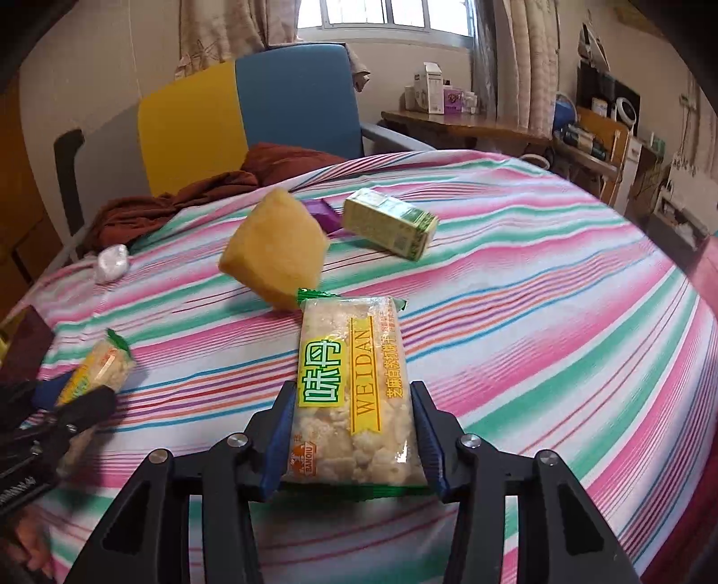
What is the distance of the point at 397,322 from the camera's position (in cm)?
13.1

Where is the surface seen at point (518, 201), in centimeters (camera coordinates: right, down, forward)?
(20.9, -14.0, 28.0)

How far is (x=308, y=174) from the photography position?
329 mm

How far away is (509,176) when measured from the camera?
343mm

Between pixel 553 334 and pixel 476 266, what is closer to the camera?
pixel 553 334

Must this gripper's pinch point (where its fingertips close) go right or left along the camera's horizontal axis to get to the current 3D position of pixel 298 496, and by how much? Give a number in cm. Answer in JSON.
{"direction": "left", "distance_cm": 2.4}

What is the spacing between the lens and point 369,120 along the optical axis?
3.270 feet

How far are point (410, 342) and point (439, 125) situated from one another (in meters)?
0.792

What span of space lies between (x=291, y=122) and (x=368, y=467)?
91.2 centimetres

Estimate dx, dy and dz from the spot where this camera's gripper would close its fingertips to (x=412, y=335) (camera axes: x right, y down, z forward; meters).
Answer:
(0.033, -0.024, 0.024)

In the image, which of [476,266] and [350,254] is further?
[350,254]

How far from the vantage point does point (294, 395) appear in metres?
0.107

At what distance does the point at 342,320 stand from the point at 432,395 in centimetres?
5.7

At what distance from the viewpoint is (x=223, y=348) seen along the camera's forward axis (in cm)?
16.0

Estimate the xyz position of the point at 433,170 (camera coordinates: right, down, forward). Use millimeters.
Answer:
(119, -211, 354)

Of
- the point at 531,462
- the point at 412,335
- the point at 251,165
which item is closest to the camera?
the point at 531,462

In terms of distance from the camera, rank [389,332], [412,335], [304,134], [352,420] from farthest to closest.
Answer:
[304,134] > [412,335] > [389,332] > [352,420]

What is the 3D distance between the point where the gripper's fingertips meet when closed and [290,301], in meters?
0.069

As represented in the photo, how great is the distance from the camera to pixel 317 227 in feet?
0.583

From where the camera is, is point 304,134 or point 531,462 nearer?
point 531,462

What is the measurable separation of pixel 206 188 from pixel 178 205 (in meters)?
0.045

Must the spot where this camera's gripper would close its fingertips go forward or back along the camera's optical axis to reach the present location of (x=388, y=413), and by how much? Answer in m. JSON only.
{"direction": "back", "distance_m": 0.031}

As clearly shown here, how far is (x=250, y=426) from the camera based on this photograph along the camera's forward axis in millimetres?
86

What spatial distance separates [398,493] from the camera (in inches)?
3.49

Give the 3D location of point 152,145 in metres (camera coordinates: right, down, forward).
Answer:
(-0.660, -0.556, 0.604)

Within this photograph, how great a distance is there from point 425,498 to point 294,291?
12.9 cm

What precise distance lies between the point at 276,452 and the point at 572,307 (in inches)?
8.12
